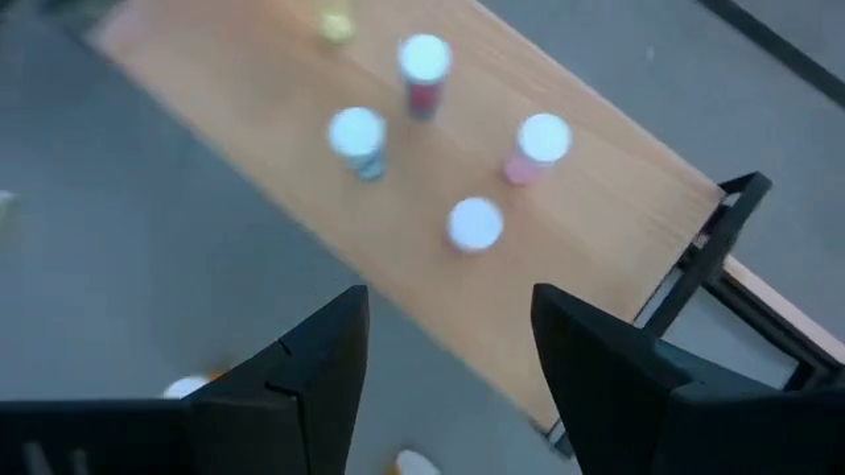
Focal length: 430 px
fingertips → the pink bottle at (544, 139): 142 millimeters
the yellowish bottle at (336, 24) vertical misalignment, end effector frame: up 87 millimeters
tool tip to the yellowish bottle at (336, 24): 239 millimeters
